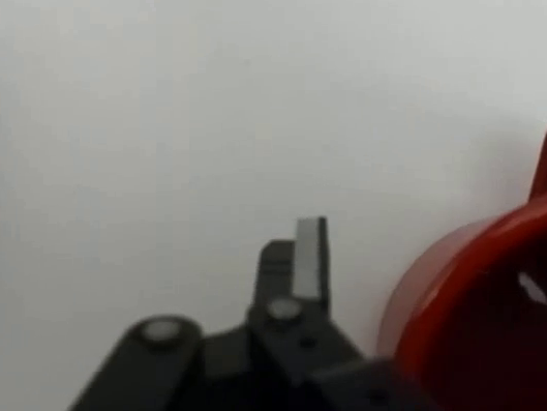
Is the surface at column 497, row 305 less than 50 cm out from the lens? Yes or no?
Yes.

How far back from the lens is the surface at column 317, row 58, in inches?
8.6 in.

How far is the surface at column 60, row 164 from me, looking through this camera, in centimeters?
22.3 cm.

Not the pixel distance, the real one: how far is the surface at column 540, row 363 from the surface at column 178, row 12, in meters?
0.144 m.

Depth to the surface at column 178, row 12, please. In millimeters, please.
221 mm.

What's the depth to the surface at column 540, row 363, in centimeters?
21.1 cm.

